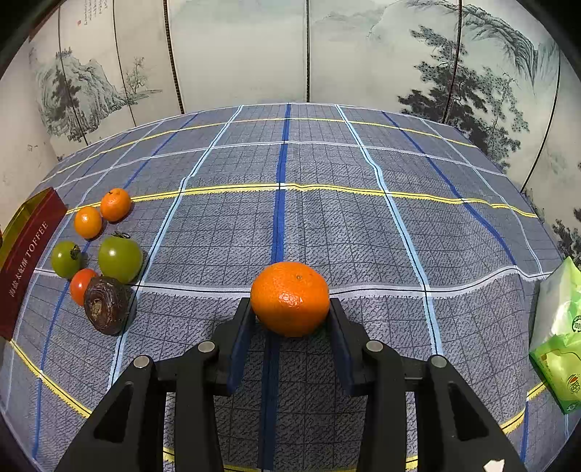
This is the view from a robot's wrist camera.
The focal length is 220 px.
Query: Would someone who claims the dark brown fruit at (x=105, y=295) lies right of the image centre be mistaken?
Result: Yes
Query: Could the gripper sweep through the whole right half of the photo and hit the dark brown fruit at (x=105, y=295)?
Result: No
